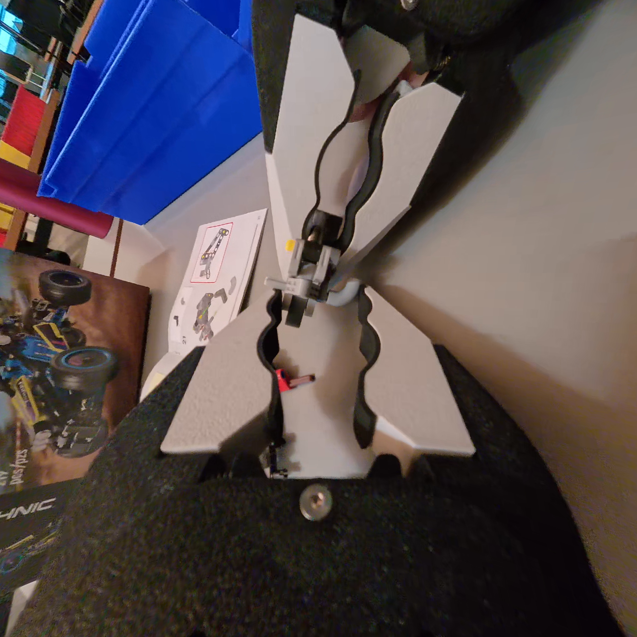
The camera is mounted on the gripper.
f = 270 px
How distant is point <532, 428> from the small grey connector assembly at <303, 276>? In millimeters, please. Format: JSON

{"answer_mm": 109}

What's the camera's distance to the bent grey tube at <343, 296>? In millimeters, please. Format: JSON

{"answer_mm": 135}

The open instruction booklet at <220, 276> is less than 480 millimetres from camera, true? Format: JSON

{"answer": true}

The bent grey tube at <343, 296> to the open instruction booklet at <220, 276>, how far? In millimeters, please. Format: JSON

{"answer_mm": 144}

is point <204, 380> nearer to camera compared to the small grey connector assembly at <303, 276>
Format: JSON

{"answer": true}

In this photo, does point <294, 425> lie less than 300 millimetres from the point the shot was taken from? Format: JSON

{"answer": true}

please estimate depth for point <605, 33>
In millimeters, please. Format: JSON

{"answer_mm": 112}

